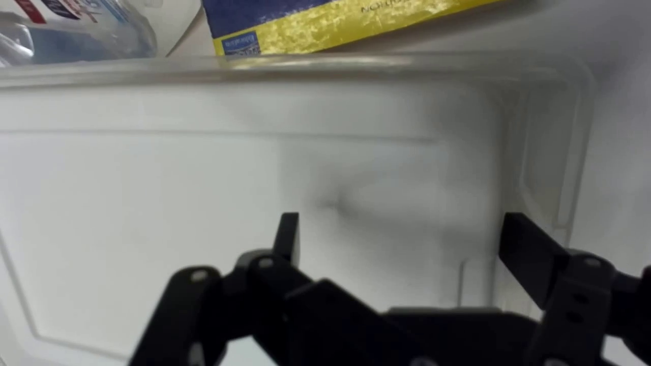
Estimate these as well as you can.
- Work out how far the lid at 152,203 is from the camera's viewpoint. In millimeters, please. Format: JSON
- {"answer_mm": 188}
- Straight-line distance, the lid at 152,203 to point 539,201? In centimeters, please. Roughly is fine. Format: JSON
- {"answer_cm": 22}
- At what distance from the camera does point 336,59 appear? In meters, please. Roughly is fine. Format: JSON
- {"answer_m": 0.23}
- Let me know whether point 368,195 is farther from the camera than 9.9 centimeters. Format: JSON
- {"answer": true}
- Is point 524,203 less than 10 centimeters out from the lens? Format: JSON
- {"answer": false}
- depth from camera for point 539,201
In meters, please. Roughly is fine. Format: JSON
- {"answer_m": 0.23}
